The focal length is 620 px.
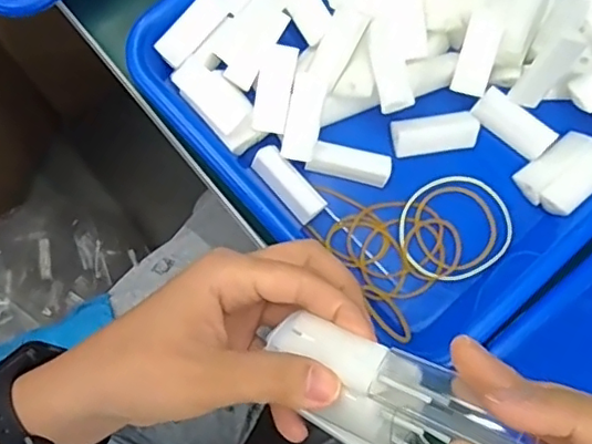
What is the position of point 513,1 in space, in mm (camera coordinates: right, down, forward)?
(118, -120, 346)

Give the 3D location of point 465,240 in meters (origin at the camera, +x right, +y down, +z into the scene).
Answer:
(0.093, 0.010, 0.355)

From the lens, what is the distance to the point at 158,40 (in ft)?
1.111

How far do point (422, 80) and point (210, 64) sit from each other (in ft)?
0.380

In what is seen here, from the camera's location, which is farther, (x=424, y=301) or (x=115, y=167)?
(x=115, y=167)

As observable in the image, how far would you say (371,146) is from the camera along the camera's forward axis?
357 millimetres

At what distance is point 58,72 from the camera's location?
0.861 m

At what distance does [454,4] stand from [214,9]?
5.17 inches

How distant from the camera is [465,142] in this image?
0.360 metres

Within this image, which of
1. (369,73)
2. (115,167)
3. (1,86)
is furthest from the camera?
(115,167)

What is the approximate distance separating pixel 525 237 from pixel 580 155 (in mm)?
54

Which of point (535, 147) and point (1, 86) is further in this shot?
point (1, 86)

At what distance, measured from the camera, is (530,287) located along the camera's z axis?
33.3 centimetres

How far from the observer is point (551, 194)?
35.1 centimetres

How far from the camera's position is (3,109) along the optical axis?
0.799m

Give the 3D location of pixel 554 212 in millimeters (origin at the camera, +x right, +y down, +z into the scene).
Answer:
(142, -6, 356)

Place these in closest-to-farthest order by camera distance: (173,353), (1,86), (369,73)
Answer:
(173,353)
(369,73)
(1,86)

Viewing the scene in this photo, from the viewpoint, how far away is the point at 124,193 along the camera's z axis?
1042 mm

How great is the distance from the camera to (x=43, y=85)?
0.858 meters

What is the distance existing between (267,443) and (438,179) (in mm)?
511

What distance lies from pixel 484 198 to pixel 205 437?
0.986ft

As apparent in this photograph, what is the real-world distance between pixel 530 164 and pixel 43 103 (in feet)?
2.342

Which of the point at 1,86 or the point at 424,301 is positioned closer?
the point at 424,301
